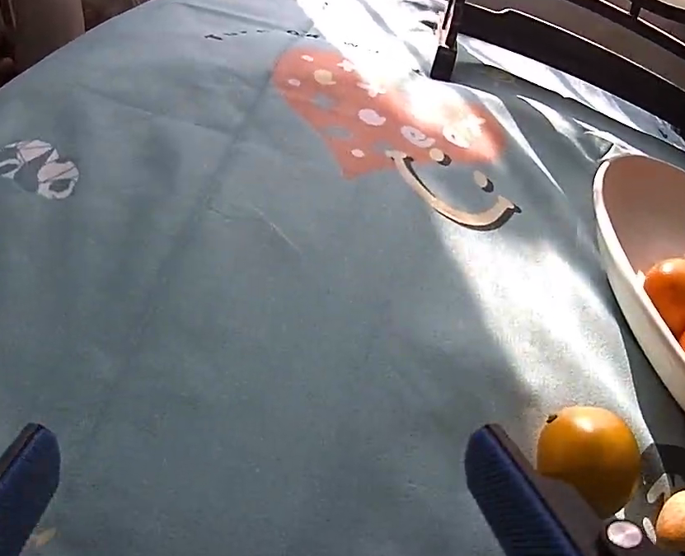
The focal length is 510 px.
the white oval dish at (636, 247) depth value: 10.7 inches.
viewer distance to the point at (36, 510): 3.3 inches.
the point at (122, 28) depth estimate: 12.4 inches.
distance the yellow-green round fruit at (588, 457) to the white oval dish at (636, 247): 7.0 inches.
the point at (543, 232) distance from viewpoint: 10.6 inches.
